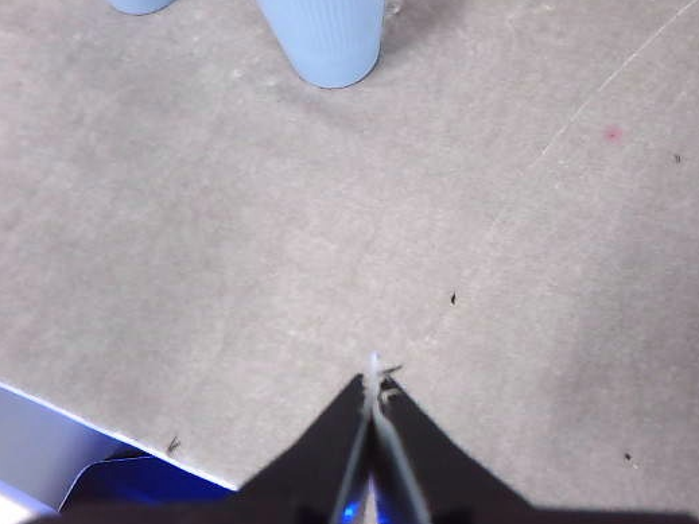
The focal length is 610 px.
the pale curved scuff at pixel [639, 50] depth value: 36 cm
the surface at [660, 69]/the surface at [543, 476] farther from lens: the surface at [660, 69]
the surface at [338, 99] vs the surface at [486, 450] nearer: the surface at [486, 450]
